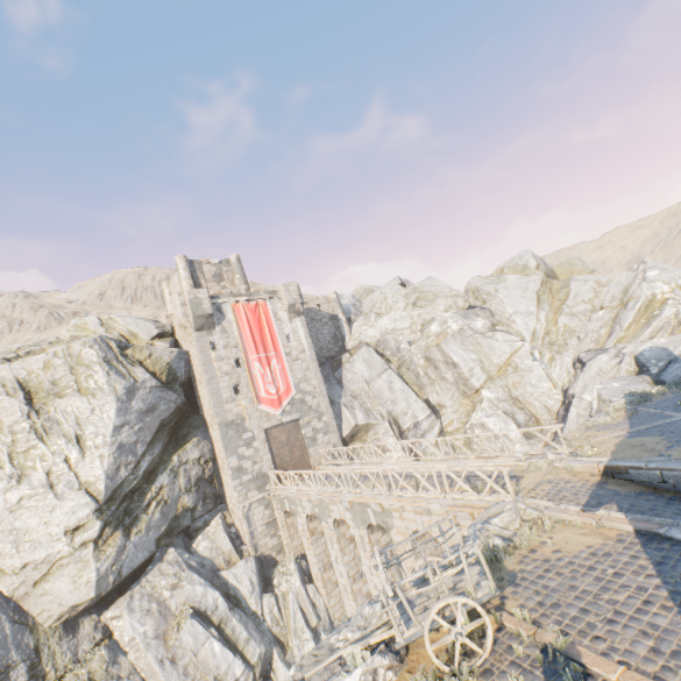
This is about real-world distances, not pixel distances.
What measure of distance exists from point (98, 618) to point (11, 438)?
1037cm

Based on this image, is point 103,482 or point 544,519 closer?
point 544,519

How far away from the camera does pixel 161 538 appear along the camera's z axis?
2212cm

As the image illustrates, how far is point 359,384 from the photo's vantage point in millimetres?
33616

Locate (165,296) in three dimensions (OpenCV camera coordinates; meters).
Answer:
(-16.70, -4.29, 36.18)

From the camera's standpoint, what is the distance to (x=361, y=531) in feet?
61.4

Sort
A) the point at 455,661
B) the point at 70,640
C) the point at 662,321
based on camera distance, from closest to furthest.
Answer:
the point at 455,661, the point at 70,640, the point at 662,321

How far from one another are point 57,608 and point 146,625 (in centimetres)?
416

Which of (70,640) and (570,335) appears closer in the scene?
(70,640)

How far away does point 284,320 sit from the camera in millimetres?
30339

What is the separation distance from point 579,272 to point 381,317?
67.0 ft

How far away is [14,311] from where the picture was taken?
234 ft

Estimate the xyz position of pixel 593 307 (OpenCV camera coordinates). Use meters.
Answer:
(20.95, -2.72, 30.14)

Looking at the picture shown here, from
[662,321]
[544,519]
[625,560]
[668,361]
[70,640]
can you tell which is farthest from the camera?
[662,321]

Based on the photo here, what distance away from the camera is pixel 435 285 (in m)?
40.7

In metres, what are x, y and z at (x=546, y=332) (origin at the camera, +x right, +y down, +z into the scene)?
(17.18, -0.70, 30.47)

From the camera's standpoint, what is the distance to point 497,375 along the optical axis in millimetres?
30621

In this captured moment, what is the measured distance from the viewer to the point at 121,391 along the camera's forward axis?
22758 mm

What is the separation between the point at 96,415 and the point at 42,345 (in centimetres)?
916

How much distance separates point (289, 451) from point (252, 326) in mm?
9659

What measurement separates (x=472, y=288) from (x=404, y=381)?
39.5ft

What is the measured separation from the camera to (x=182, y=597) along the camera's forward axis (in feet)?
67.2

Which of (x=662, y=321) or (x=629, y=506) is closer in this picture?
(x=629, y=506)
